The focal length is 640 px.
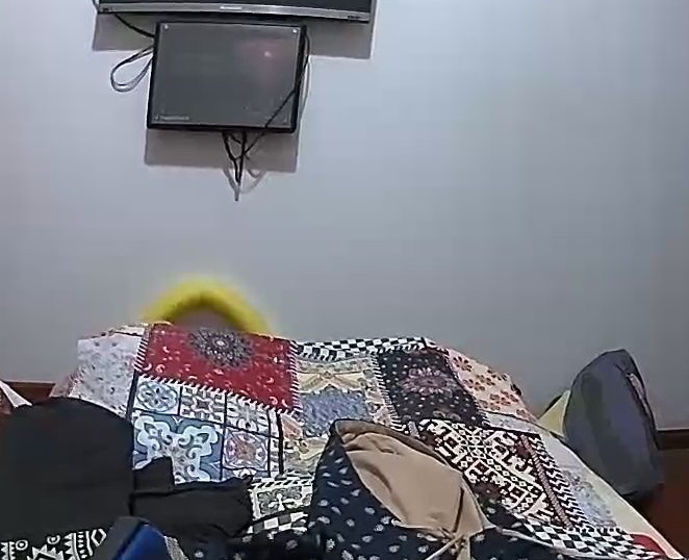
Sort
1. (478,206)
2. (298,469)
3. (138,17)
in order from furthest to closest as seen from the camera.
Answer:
(478,206)
(138,17)
(298,469)

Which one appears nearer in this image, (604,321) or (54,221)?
(54,221)

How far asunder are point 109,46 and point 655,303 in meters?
1.823

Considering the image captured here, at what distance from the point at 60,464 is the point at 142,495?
93 millimetres

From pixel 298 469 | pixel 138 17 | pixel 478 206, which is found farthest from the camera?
pixel 478 206

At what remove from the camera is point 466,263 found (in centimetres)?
180.6

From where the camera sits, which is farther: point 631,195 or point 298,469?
point 631,195

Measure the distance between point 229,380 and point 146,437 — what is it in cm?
18.5

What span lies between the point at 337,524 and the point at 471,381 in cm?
53.1

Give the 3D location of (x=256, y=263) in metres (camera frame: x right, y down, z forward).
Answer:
(-0.242, -0.046, 1.745)

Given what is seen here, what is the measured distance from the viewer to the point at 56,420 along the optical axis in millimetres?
631

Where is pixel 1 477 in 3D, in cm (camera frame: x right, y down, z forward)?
(-34.3, 18.1, 54.1)

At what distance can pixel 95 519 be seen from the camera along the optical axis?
0.514 m

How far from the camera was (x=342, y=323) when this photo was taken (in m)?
1.807

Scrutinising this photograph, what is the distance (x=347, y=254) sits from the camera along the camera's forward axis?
1767mm

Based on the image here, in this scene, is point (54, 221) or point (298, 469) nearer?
point (298, 469)

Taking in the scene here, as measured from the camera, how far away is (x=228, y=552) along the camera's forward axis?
1.687 feet

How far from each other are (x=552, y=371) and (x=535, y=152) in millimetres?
683

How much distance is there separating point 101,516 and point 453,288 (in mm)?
1417

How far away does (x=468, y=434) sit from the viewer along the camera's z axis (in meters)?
0.880

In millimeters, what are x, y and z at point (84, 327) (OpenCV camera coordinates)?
(-747, 120, 1722)

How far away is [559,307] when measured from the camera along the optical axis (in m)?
1.868

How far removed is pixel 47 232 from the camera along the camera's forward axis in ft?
5.435
